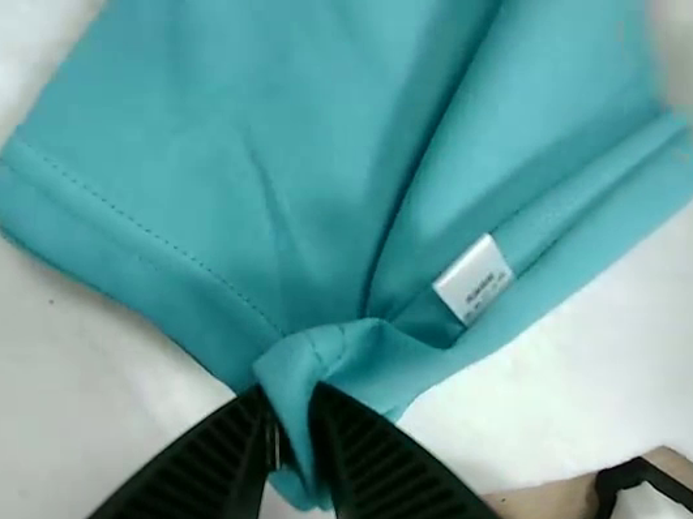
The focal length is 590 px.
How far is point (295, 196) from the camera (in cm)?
14.8
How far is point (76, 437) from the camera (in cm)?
18.5
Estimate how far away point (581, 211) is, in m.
0.146
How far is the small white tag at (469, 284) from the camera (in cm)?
14.5
